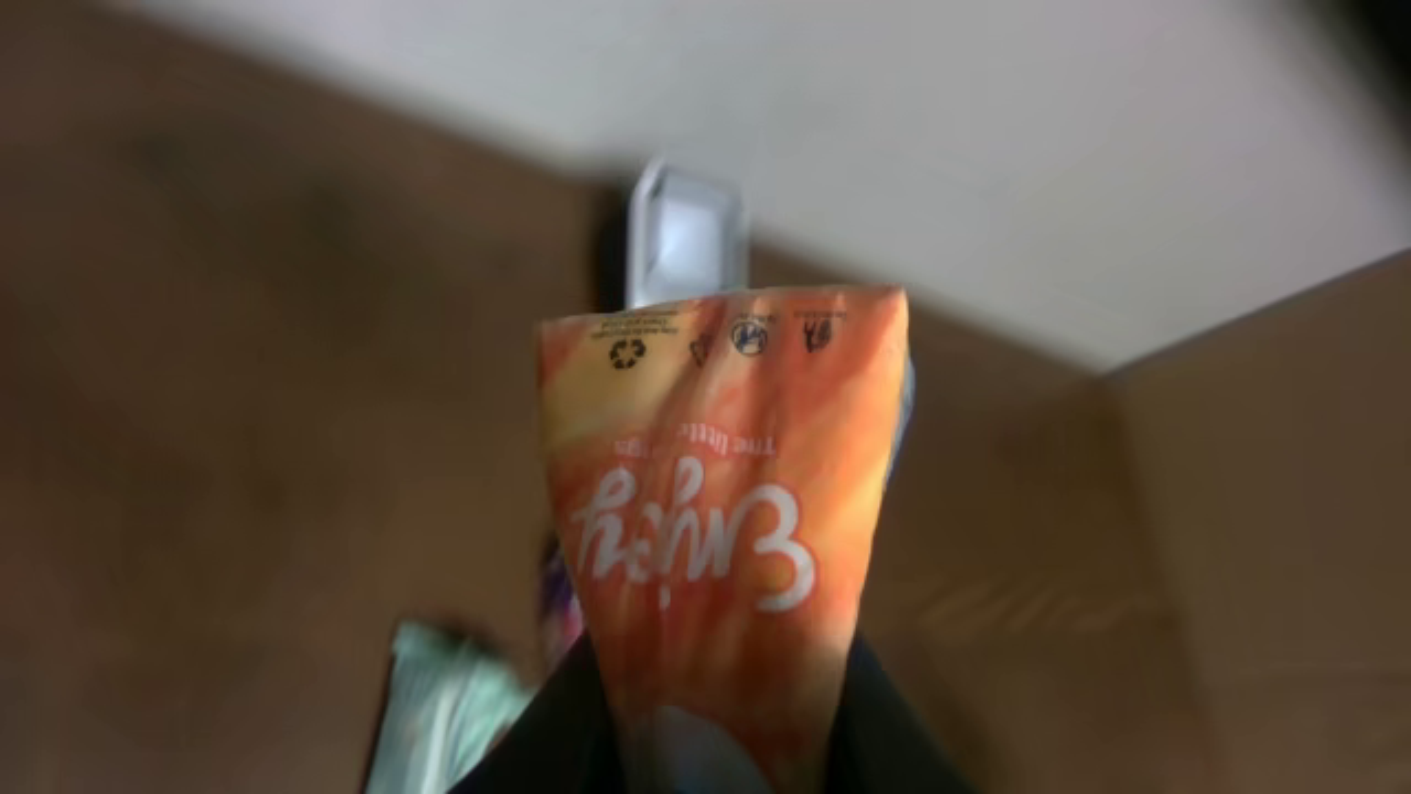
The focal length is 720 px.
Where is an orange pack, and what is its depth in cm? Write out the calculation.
Pixel: (717, 398)
Edge pixels: (561, 539), (869, 539)
Apparent size = 869 - 561 = 308 px
Actual size: about 3.4 cm
Depth = focal length * actual size / apparent size = 720 * 3.4 / 308 = 7.9 cm
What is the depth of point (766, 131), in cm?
53.2
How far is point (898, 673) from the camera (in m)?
0.57
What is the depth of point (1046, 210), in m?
0.65
